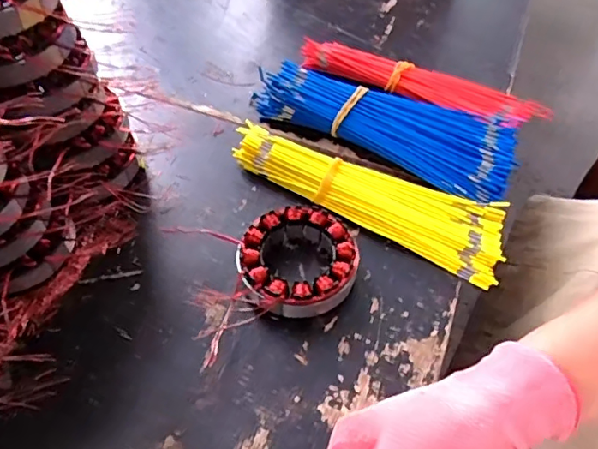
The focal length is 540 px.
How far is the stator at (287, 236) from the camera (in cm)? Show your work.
Opposite edges: (235, 260), (360, 260)
Physical size ≈ 9.5 cm
Size in the image = 360 − 235 = 125 px
Depth = focal length × physical size ÷ size in the image = 540 × 9.5 ÷ 125 = 41.0 cm
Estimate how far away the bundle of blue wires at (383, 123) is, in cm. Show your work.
Opposite edges: (251, 95), (513, 168)
Physical size ≈ 25.7 cm
Size in the image = √((513 − 251)² + (168 − 95)²) = 272 px
Depth = focal length × physical size ÷ size in the image = 540 × 25.7 ÷ 272 = 51.0 cm
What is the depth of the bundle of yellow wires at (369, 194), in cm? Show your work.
Opposite edges: (231, 154), (502, 241)
Physical size ≈ 24.3 cm
Size in the image = √((502 − 231)² + (241 − 154)²) = 285 px
Depth = focal length × physical size ÷ size in the image = 540 × 24.3 ÷ 285 = 46.0 cm
